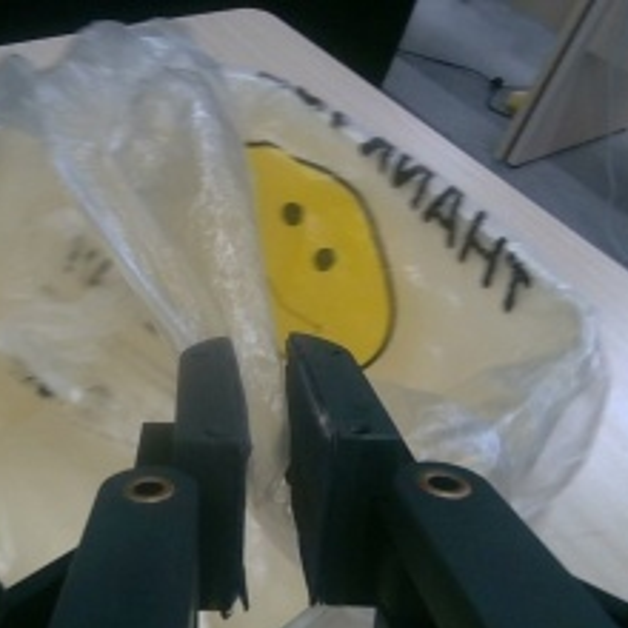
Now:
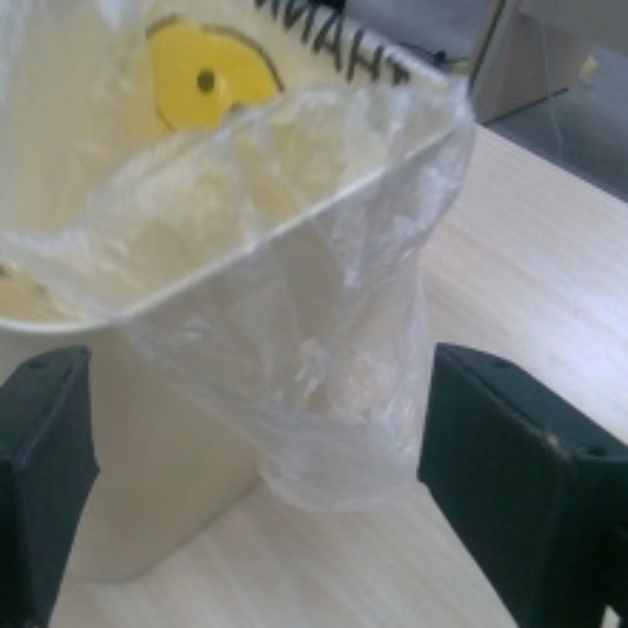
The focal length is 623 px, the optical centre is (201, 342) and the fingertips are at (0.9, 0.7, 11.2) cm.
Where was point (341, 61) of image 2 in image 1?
[454, 238]
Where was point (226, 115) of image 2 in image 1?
[313, 258]
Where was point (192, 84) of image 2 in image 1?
[277, 212]
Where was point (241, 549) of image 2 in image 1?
out of view
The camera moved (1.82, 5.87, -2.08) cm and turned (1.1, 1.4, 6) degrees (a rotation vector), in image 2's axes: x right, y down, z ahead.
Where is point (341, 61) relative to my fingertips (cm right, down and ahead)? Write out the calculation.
Same point in image 1: (454, 238)
Lens distortion: small
With the camera's turn undone = (454, 238) rotated by (-1.1, -1.4, -6) degrees = (424, 226)
Parallax in y = 226 - 61 = 165 px
Pixels from centre = 226 - 342 = -116 px
Depth = (focal length * move down - pixels from centre * move ahead) / parallax = (623 * 5.87 - (-116) * (-2.08)) / 165 = (3657.01 - 241.28) / 165 = 3415.73 / 165 = 20.7 cm
Right of the camera = (x - centre x) * depth / focal length = (341 - 201) * 20.7 / 623 = 4.7 cm
Down from the camera = (y - centre y) * depth / focal length = (61 - 342) * 20.7 / 623 = -9.3 cm
From the fingertips = (right, down, depth) - fingertips = (4.7, -9.3, 20.7) - (0.9, 0.7, 11.2) = (3.8, -10.0, 9.5) cm
Between the fingers? no
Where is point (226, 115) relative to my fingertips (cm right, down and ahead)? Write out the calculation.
Same point in image 1: (313, 258)
Lens distortion: small
With the camera's turn undone = (313, 258) rotated by (-1.1, -1.4, -6) degrees = (288, 260)
Parallax in y = 260 - 115 = 145 px
Pixels from centre = 260 - 342 = -82 px
Depth = (focal length * move down - pixels from centre * move ahead) / parallax = (623 * 5.87 - (-82) * (-2.08)) / 145 = (3657.01 - 170.56) / 145 = 3486.45 / 145 = 24.0 cm
Right of the camera = (x - centre x) * depth / focal length = (226 - 201) * 24.0 / 623 = 1.0 cm
Down from the camera = (y - centre y) * depth / focal length = (115 - 342) * 24.0 / 623 = -8.7 cm
From the fingertips = (right, down, depth) - fingertips = (1.0, -8.7, 24.0) - (0.9, 0.7, 11.2) = (0.1, -9.4, 12.8) cm
Between the fingers? no
